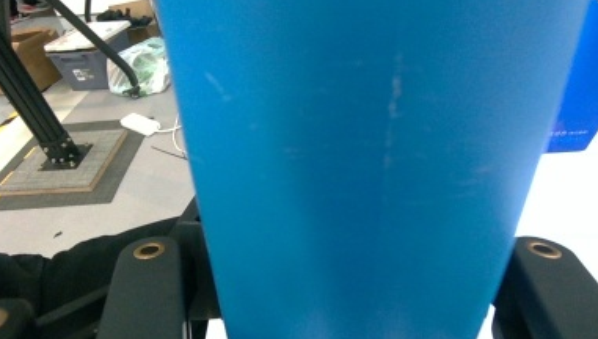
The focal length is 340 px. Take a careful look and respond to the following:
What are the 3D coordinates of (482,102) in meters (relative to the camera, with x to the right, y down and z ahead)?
(0.023, -0.008, 0.043)

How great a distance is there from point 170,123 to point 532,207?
1786 mm

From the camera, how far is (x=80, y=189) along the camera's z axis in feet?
4.800

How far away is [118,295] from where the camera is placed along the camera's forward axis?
0.061 metres

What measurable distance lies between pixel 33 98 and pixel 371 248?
5.809 feet

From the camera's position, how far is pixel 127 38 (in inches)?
89.50

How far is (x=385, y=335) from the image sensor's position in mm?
64

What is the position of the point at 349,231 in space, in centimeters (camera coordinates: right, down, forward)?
(0.8, 0.9, 5.1)

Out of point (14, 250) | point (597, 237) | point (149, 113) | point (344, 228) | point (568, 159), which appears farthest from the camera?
point (149, 113)

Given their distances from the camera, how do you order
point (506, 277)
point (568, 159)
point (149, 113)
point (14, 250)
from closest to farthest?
1. point (506, 277)
2. point (568, 159)
3. point (14, 250)
4. point (149, 113)

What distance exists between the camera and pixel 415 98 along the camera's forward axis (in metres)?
0.041

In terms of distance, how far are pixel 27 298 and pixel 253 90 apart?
43.4 cm

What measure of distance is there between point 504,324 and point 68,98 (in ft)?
8.534

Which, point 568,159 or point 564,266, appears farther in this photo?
point 568,159

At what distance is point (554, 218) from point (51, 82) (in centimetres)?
283.5

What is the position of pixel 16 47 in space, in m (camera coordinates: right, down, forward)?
(-1.743, -0.751, 2.063)

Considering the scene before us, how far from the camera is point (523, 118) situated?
45mm

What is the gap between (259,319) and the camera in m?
0.065

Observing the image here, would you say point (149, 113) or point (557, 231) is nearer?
point (557, 231)

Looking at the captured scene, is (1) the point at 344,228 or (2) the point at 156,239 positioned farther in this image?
(2) the point at 156,239

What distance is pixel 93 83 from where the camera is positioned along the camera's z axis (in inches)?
85.88

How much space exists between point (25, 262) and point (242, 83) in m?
0.467

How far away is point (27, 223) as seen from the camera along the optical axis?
1340 millimetres
